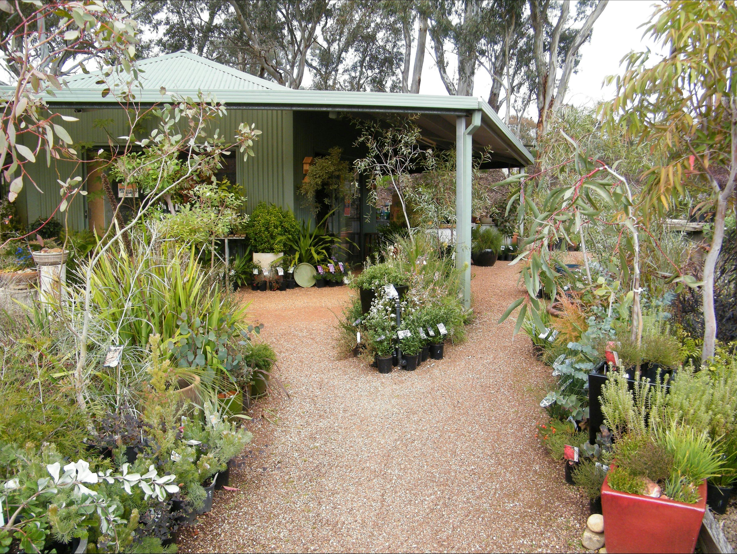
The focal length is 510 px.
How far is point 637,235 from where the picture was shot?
260 centimetres

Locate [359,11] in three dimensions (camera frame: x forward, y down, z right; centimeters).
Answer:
(1775, -920, -31)

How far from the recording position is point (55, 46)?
46.9 ft

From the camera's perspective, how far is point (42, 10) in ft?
5.96

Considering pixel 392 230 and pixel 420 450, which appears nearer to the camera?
pixel 420 450

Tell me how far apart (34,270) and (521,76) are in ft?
62.1

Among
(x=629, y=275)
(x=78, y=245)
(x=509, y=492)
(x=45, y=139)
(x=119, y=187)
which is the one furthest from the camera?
(x=119, y=187)

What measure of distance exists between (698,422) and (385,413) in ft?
6.09

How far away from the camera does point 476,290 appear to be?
7.50m

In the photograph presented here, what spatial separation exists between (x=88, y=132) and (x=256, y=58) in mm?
11564

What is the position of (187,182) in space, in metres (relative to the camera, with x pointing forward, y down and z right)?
(7.02, -1.30, -2.49)

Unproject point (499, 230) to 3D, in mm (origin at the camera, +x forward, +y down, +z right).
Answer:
(12445, -1141, 3195)

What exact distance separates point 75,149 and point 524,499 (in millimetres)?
7884

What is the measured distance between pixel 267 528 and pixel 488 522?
985 mm

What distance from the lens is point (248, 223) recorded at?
7.67 meters

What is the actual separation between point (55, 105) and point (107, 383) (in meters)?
4.91

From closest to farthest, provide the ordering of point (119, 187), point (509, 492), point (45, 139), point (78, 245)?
point (45, 139) < point (509, 492) < point (78, 245) < point (119, 187)

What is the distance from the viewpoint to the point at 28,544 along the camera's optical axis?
1.61 metres

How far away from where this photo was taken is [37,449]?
212 centimetres

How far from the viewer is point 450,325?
4766mm

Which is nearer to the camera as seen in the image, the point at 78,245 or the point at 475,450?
the point at 475,450

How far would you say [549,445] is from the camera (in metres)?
2.74
